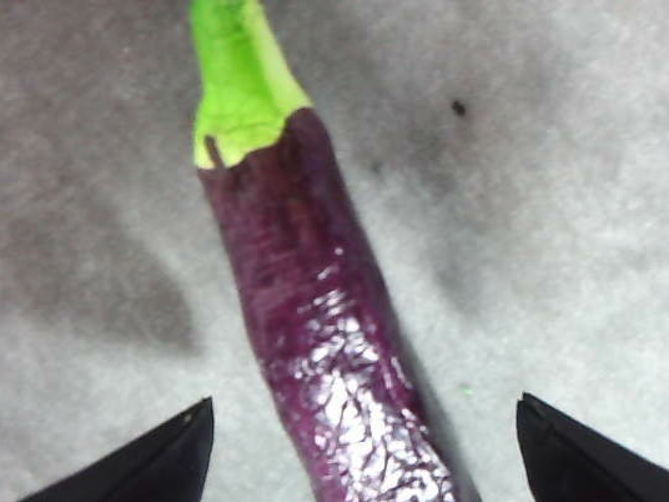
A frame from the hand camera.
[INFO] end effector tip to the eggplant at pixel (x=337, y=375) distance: 14 millimeters
